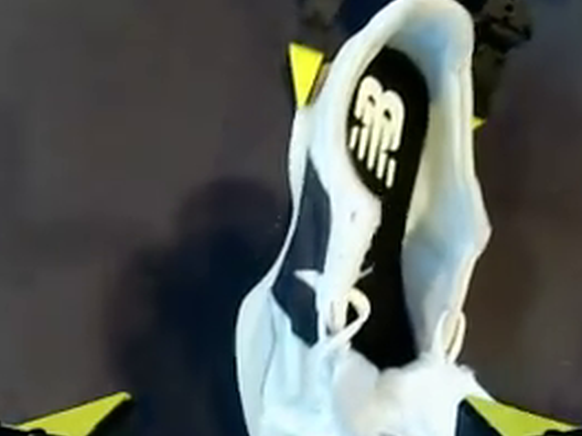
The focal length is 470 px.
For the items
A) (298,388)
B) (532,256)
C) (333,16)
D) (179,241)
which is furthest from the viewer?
(532,256)

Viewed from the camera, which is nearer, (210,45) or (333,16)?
(333,16)

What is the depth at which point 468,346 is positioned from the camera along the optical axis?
0.959 feet

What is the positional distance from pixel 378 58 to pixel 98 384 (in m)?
0.260

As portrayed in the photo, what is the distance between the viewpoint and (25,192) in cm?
26.6

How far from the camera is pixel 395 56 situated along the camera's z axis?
10.34 inches

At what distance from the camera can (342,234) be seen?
18.7 centimetres

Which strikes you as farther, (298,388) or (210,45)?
(210,45)

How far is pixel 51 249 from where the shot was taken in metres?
0.264

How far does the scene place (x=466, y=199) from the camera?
8.22 inches

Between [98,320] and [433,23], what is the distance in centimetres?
24.9

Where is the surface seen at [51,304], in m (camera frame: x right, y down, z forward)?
(-0.149, 0.054, 0.260)

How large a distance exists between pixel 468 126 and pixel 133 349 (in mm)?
227

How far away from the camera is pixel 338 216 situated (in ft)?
0.626

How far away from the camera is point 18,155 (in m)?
0.268

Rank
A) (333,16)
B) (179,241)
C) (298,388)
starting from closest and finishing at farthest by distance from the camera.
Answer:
(298,388)
(333,16)
(179,241)

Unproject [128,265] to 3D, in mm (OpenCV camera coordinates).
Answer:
(-98, 28, 270)

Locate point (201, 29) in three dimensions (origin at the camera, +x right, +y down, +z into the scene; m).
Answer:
(-0.061, -0.128, 0.295)

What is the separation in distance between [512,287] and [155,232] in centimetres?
24.4

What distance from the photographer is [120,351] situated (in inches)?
10.35

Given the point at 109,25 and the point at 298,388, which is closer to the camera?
the point at 298,388

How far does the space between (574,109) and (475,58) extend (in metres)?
0.156

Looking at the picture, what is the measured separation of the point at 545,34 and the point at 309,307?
315 millimetres
